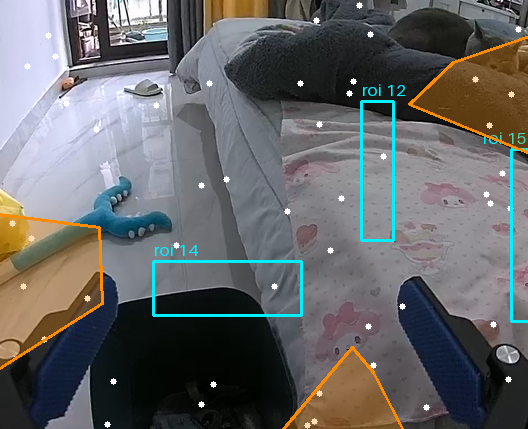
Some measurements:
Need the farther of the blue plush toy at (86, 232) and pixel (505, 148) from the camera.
The blue plush toy at (86, 232).
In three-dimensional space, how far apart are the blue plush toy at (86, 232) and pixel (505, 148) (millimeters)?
~989 mm.
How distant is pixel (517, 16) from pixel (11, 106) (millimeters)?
~2858 mm.
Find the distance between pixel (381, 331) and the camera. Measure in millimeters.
~261 mm.
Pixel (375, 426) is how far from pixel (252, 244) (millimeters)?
~376 mm.
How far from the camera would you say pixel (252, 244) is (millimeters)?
~576 mm.
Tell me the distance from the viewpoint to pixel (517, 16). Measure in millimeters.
~1549 mm.
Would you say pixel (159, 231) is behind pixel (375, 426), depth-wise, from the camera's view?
Yes.
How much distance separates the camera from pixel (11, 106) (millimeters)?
~1175 mm.
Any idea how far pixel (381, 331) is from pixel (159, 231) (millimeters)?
~781 mm.
